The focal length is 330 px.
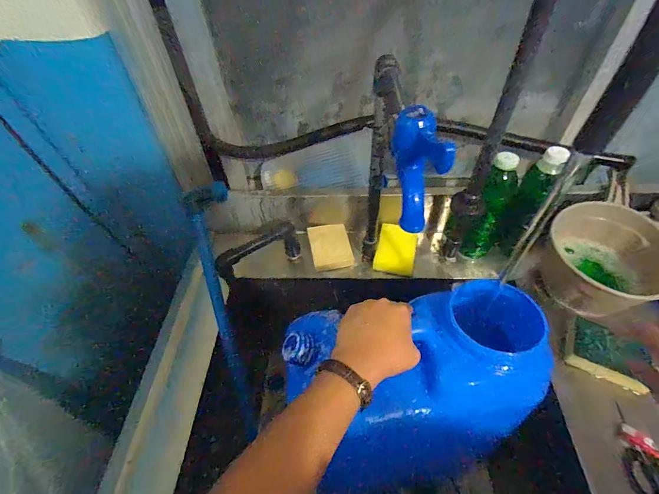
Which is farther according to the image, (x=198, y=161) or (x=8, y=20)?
(x=198, y=161)

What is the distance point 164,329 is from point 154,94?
1.325 feet

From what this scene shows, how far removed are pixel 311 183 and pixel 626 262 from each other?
1.865 ft

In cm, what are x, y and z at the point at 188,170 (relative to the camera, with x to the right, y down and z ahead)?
(-28.3, -15.4, 67.5)

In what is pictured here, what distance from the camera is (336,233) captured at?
25.57 inches

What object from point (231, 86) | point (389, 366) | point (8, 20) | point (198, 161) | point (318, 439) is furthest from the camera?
point (198, 161)

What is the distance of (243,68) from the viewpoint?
1.989 feet

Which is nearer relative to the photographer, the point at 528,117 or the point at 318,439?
the point at 318,439

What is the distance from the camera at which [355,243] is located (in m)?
0.650

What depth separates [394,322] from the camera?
1.212 ft

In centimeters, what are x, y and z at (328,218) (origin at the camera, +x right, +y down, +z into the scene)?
(-0.3, -5.7, 67.0)

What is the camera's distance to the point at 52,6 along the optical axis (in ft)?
1.434

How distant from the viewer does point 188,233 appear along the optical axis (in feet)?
2.105

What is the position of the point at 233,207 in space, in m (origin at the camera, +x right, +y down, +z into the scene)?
(-0.192, -0.079, 0.670)

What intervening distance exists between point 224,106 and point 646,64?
0.812m

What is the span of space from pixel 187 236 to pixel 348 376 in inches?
17.96

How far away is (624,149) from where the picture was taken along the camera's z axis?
722 millimetres

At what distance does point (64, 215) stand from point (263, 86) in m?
0.391

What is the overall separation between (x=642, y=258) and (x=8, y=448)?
994 mm

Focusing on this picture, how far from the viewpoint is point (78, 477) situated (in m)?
0.526

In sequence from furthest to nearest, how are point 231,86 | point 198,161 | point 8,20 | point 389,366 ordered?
point 198,161 → point 231,86 → point 8,20 → point 389,366

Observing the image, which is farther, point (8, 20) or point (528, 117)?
point (528, 117)

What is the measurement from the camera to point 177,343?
586mm
